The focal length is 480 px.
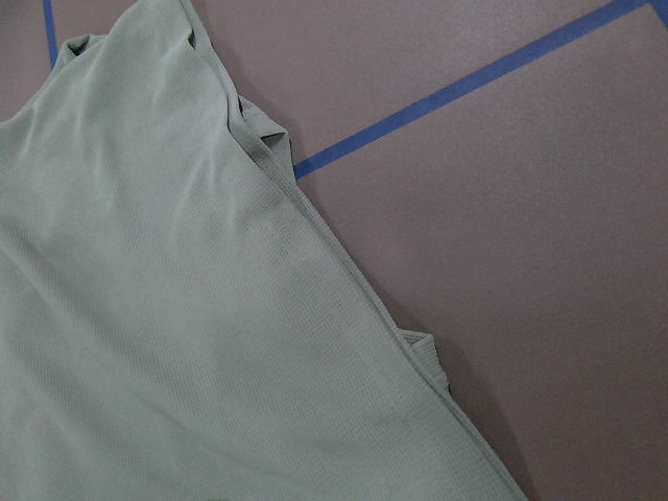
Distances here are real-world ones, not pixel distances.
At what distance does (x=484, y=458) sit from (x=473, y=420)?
0.058ft

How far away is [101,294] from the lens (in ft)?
1.10

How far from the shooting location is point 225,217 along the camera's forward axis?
12.01 inches

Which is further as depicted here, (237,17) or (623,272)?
(237,17)

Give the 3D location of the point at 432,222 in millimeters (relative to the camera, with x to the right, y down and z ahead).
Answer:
(53, -14, 261)

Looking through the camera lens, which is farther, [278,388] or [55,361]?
[55,361]

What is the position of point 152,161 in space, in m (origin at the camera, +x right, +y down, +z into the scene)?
(-0.131, -0.063, 0.346)

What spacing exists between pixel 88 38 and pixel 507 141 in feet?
1.19

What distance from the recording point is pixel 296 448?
0.854 feet

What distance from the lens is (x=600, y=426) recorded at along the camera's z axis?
0.21m

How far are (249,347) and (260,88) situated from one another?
171 millimetres

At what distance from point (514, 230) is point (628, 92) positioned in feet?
0.28

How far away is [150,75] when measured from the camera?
37.0 cm

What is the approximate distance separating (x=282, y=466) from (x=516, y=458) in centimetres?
12.1

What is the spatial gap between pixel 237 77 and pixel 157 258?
0.444 ft

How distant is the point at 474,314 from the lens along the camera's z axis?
0.24 metres

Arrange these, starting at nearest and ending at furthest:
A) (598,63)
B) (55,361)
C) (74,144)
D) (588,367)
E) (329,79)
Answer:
1. (588,367)
2. (598,63)
3. (329,79)
4. (55,361)
5. (74,144)

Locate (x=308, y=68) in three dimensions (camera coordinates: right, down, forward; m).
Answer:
(-0.017, -0.117, 0.312)

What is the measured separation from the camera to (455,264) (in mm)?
251

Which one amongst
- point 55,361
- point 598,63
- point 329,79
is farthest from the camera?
point 55,361

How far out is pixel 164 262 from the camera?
0.32 meters

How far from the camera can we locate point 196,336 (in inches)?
11.81

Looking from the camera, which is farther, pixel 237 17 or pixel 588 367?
pixel 237 17
